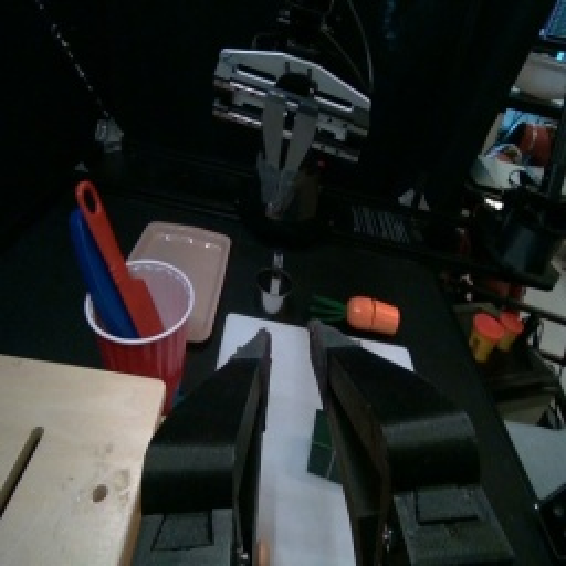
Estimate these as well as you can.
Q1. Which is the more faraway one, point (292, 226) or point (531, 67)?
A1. point (531, 67)

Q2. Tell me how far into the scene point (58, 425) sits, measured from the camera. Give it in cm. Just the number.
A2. 21.7

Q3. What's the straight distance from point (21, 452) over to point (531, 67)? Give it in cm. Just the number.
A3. 106.0

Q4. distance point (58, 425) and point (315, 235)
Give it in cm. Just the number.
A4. 45.4

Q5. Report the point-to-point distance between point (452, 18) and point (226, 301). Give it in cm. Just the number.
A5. 56.2

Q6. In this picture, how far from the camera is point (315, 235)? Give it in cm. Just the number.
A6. 60.3

